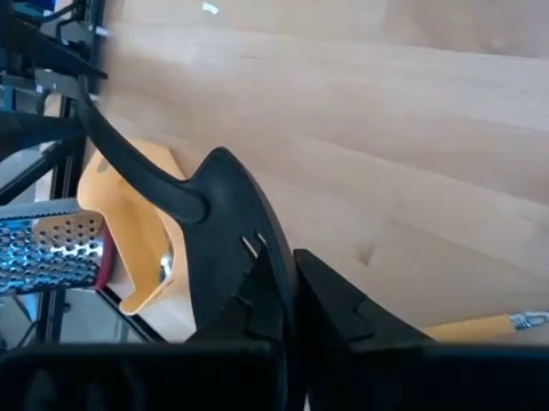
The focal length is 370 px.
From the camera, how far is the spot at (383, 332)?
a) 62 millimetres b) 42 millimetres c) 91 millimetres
a
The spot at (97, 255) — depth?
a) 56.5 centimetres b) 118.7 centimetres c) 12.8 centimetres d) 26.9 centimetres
a
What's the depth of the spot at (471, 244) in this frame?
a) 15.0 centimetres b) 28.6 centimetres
b
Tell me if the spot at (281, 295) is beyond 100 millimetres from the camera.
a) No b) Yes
a
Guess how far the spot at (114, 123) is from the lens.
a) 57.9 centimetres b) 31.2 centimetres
a
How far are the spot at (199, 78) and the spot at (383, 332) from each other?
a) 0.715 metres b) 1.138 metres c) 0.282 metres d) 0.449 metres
d
